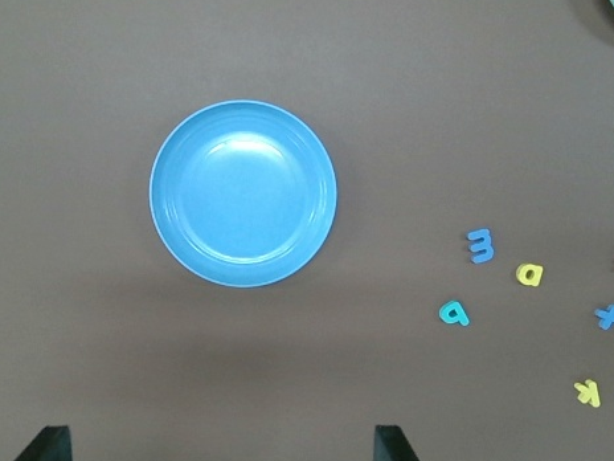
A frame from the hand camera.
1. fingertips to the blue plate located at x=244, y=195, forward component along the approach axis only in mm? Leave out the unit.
405
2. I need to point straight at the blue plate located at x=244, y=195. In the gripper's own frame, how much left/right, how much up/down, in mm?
4 to the left, 79 up
